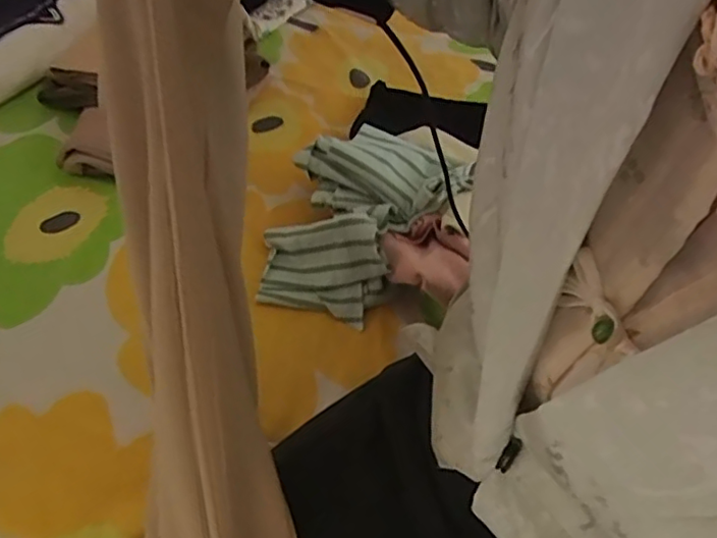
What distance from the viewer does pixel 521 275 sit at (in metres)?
0.28

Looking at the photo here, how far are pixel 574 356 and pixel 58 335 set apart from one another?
585mm

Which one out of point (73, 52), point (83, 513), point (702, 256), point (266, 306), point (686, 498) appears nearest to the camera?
point (686, 498)

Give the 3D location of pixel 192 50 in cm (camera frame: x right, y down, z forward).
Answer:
(-10.3, -13.6, 38.5)

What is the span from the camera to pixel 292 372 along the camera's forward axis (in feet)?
2.15

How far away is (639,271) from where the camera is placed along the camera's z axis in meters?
0.25

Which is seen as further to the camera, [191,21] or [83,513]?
[83,513]

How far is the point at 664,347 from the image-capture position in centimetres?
19.7

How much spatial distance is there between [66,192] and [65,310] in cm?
19.0

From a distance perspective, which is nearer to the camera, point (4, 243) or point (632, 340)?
point (632, 340)

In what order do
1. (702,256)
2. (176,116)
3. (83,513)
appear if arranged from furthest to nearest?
1. (83,513)
2. (176,116)
3. (702,256)

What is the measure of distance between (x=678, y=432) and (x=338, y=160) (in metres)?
0.59

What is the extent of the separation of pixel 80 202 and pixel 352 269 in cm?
37.2

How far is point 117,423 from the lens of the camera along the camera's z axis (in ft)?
1.97

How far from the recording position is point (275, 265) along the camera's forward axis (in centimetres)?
73.2

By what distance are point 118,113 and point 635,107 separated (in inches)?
11.80

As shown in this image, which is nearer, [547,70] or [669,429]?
[669,429]

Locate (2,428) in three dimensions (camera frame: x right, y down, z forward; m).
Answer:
(-0.341, 0.153, 0.593)

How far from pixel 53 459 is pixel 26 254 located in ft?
0.90

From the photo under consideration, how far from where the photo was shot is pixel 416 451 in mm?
456

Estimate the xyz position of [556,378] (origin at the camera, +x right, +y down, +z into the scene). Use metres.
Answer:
(0.091, 0.050, 0.280)

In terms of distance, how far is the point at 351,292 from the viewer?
0.71 meters

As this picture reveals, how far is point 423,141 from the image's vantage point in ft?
2.74
